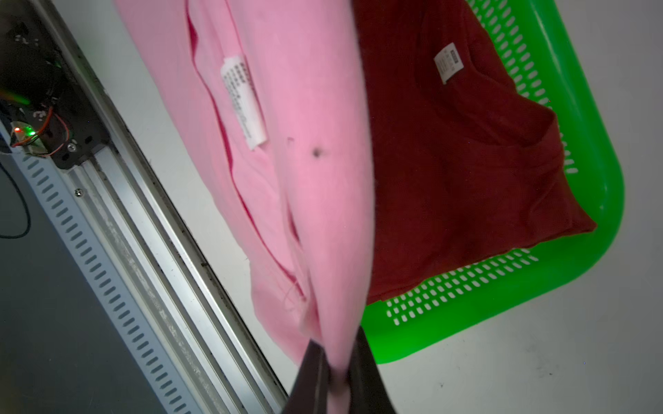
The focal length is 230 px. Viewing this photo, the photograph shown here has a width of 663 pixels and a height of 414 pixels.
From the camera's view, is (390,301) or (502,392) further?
(502,392)

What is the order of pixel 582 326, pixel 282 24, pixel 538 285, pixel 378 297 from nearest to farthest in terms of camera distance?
pixel 282 24 → pixel 538 285 → pixel 378 297 → pixel 582 326

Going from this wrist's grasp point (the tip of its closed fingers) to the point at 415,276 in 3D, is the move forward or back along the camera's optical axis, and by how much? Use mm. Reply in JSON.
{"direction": "forward", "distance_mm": 127}

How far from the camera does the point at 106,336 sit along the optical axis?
294 mm

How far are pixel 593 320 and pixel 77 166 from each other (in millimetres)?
644

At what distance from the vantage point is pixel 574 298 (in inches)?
10.73

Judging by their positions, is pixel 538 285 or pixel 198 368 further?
pixel 198 368

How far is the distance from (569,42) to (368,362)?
0.239m

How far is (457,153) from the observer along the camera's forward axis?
0.699 feet

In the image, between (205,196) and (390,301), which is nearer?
(390,301)

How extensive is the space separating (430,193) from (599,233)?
0.122 metres

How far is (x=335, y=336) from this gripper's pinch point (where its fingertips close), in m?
0.028

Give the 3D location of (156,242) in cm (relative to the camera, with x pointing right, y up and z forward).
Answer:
(-21.7, -4.2, 28.7)

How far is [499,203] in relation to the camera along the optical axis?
19.8cm

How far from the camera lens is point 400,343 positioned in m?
0.188

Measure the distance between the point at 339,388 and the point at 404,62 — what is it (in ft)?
0.805

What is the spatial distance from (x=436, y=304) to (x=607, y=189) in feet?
0.483

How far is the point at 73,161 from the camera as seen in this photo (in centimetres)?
27.8

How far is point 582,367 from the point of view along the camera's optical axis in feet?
0.907

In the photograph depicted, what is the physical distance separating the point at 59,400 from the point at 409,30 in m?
0.581

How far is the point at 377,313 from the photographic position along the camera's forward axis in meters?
0.216

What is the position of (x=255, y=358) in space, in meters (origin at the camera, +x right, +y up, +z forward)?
(-0.097, -0.180, 0.293)

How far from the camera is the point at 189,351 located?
0.956 feet

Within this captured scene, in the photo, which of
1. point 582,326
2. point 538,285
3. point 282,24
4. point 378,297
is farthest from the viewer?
point 582,326

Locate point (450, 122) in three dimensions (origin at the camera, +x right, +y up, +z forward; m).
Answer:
(0.110, 0.072, 0.215)

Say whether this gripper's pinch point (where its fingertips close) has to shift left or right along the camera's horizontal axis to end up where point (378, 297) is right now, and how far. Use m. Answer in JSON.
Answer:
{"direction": "right", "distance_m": 0.045}

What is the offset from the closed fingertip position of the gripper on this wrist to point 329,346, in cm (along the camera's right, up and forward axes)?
(-0.1, 1.0, -2.4)
